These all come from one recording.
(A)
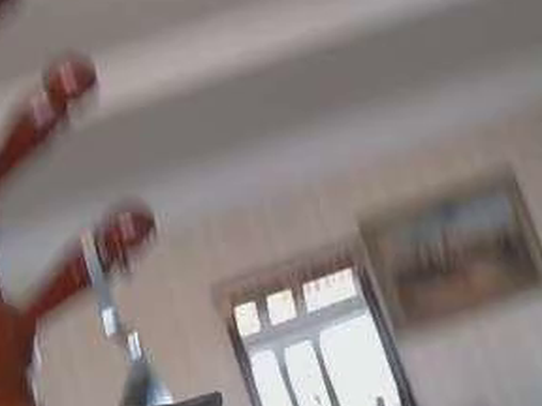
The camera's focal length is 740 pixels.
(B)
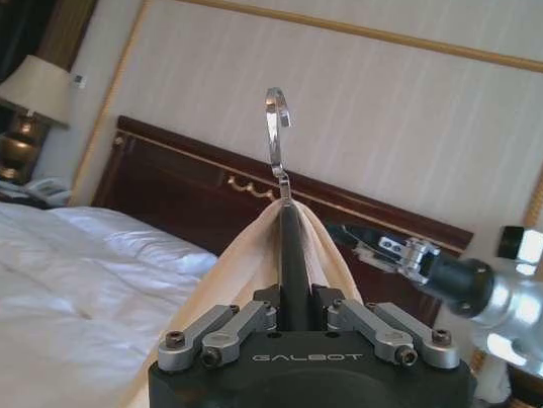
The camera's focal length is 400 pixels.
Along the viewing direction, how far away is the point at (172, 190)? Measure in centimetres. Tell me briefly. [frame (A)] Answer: 374 cm or so.
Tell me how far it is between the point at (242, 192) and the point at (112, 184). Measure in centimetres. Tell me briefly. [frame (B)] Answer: It's about 82 cm.
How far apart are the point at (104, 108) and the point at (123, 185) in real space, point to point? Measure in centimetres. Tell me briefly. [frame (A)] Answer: Roughly 81 cm in a straight line.
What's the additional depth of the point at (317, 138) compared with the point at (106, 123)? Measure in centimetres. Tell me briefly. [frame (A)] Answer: Around 76 cm, I think.
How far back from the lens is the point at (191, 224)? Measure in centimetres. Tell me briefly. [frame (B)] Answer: 209 cm or so.
